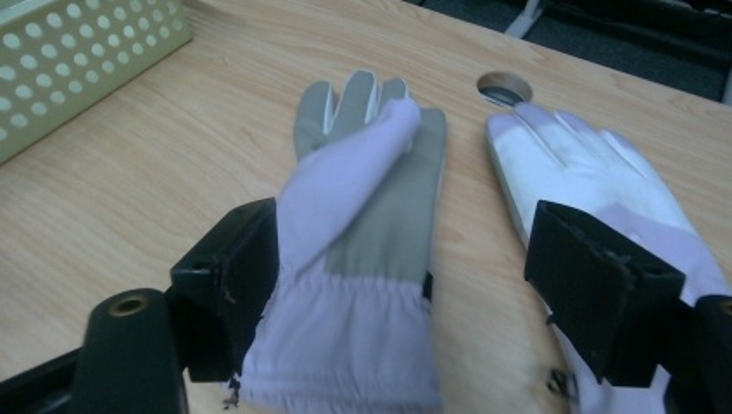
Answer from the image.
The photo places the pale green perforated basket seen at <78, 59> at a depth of 28.0 cm.
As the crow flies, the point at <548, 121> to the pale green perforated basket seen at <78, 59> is 35.0 cm.
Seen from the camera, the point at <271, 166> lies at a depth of 28.0 cm.
